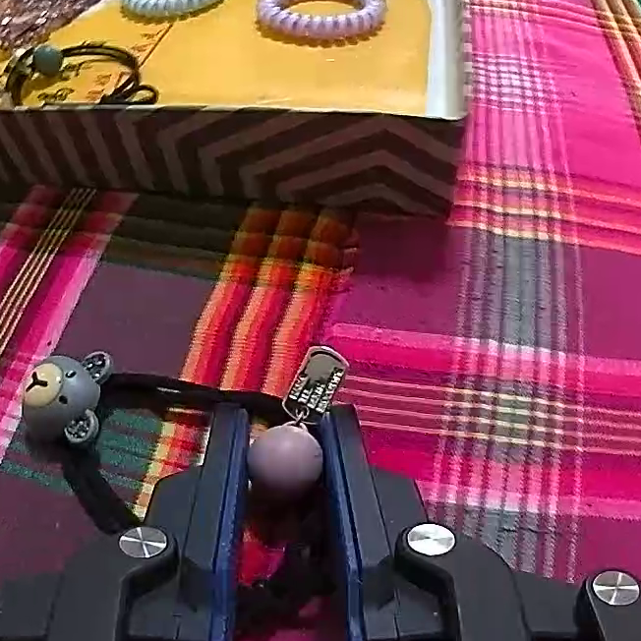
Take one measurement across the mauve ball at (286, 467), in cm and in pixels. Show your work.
Physical size ≈ 1.4 cm
Endpoints: (276, 425), (294, 498)
Size in the image = sqrt((294 - 276)^2 + (498 - 425)^2) = 75 px
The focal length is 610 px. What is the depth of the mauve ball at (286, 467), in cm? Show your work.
Depth = focal length * physical size / size in the image = 610 * 1.4 / 75 = 11.4 cm
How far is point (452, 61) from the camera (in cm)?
20.1
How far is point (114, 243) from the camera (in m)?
0.171
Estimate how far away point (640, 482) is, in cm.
11.4
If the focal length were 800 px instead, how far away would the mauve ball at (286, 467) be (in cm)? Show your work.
Depth = focal length * physical size / size in the image = 800 * 1.4 / 75 = 14.9 cm
